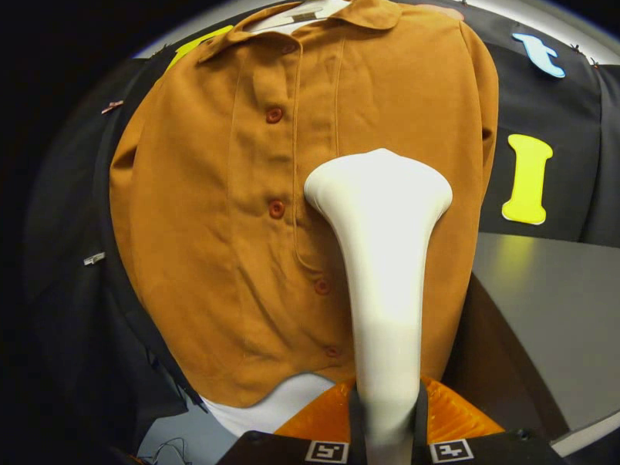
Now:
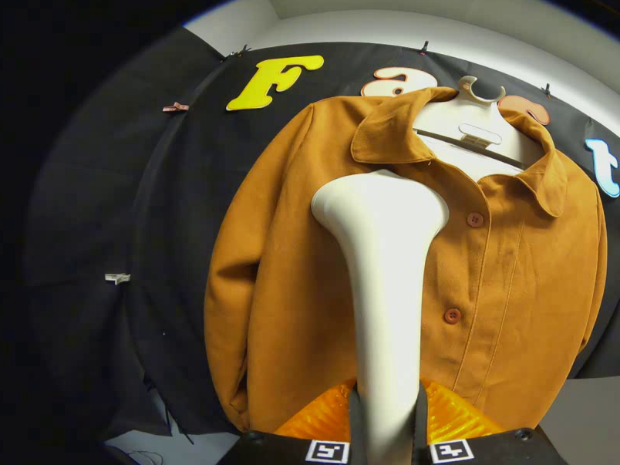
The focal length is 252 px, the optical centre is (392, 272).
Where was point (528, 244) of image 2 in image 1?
[353, 46]
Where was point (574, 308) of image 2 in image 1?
[444, 91]
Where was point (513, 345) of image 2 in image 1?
[360, 133]
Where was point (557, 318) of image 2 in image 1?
[418, 101]
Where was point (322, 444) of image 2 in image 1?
on the gripper
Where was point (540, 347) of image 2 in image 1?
[404, 133]
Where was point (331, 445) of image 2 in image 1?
on the gripper
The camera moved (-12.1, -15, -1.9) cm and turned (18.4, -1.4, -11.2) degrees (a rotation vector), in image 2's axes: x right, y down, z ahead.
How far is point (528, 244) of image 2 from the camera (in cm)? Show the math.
Match in image 1: (353, 46)
Lens distortion: too large to triangulate
Estimated depth ~ 21.6 cm
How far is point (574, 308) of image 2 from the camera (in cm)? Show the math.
Match in image 1: (444, 91)
Lens distortion: too large to triangulate
Estimated depth ~ 22.0 cm
